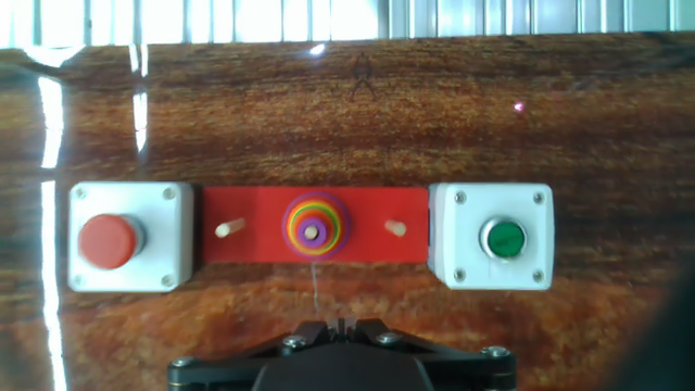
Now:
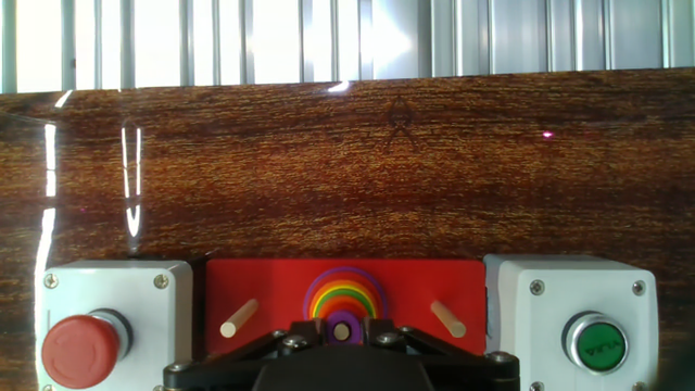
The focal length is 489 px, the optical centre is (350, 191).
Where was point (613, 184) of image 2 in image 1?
[533, 127]
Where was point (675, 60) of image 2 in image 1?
[587, 26]
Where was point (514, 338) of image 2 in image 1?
[443, 238]
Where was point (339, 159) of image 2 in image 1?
[312, 106]
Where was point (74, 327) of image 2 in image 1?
[102, 221]
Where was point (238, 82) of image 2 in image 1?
[229, 40]
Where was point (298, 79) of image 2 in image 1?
[279, 39]
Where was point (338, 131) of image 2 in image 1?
[311, 83]
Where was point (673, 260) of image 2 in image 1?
[581, 189]
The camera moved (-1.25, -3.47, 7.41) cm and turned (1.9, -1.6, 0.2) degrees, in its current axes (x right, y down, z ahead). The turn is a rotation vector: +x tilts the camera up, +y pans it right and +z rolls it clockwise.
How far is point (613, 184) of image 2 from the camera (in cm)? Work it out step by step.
Match in image 1: (533, 127)
Lens distortion: small
Corrected for the turn = (533, 127) rotated by (-1.9, 1.6, -0.2) degrees = (548, 142)
Parallax in x = 548 - 613 = -65 px
Pixels from centre = 548 - 350 = 198 px
Depth = (focal length × move right - pixels from centre × move ahead) / parallax = (489 × (-1.25) - 198 × 7.41) / (-65) = (-611.25 - 1467.18) / (-65) = -2078.43 / (-65) = 32.0 cm
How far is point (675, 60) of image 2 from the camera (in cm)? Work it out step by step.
Match in image 1: (587, 26)
Lens distortion: small
Corrected for the turn = (587, 26) rotated by (-1.9, 1.6, -0.2) degrees = (601, 41)
Parallax in x = 601 - 675 = -74 px
Pixels from centre = 601 - 350 = 251 px
Depth = (focal length × move right - pixels from centre × move ahead) / parallax = (489 × (-1.25) - 251 × 7.41) / (-74) = (-611.25 - 1859.91) / (-74) = -2471.16 / (-74) = 33.4 cm
